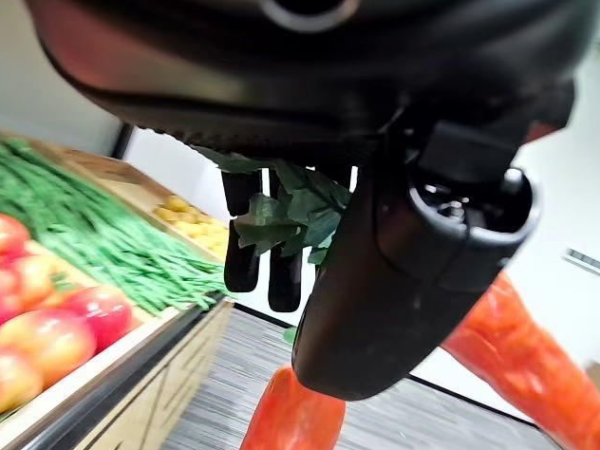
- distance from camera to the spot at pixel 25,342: 22.2 cm
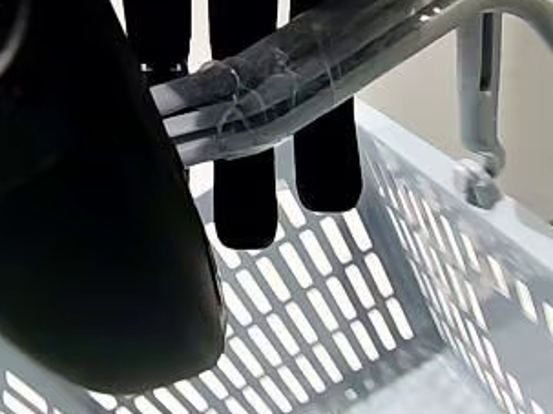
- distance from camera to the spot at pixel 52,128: 5.2 cm
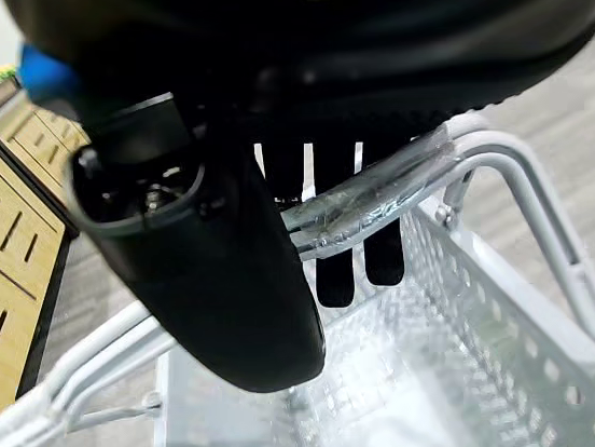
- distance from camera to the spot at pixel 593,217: 79.1 cm
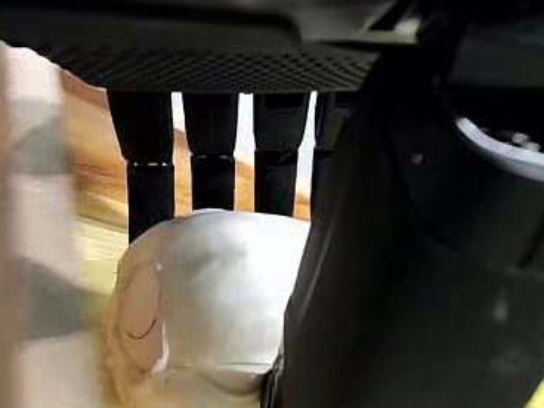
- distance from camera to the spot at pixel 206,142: 14.3 cm
